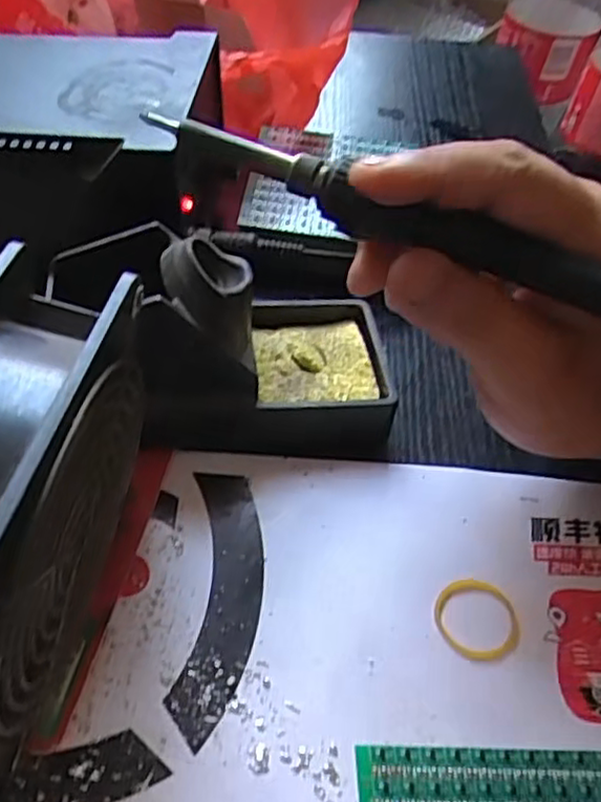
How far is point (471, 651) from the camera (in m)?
0.268
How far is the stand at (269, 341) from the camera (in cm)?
30.7
